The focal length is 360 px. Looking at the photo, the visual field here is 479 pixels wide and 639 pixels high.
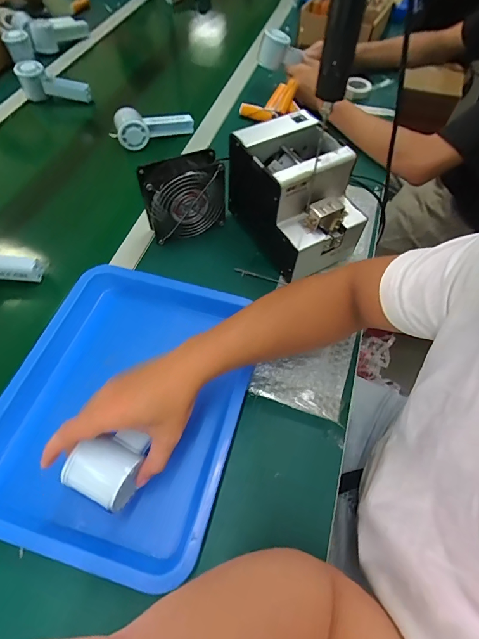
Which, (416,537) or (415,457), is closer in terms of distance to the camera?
(416,537)

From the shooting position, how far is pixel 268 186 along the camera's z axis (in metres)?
0.472

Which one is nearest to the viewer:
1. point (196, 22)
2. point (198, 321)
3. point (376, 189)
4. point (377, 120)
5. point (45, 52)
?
point (198, 321)

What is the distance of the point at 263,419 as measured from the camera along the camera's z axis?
1.422ft

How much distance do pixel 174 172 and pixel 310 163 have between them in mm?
184

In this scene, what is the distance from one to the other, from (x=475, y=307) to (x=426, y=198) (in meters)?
0.761

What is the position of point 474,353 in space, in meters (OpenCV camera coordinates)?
(0.175, 0.025, 0.267)

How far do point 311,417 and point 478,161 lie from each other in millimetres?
559

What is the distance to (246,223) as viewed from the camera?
0.573 meters

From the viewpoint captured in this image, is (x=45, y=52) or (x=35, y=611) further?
(x=45, y=52)

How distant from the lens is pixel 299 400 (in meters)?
0.447

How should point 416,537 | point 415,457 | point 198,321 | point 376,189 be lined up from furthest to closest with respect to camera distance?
point 376,189 → point 198,321 → point 415,457 → point 416,537

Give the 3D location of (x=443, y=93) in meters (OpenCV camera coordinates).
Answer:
(0.717, -0.795, 1.266)

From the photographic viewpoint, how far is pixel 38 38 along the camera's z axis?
2.962ft

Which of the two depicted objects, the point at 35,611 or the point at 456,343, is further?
the point at 35,611

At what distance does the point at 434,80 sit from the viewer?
3.769 ft

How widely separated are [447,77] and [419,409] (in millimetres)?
1350

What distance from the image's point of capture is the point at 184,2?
1.203m

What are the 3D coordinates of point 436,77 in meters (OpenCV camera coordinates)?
(0.618, -0.762, 1.129)

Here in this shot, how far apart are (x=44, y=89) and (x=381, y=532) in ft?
3.385

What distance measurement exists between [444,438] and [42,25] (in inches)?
47.66

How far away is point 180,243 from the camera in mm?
580

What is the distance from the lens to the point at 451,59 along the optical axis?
1091 mm
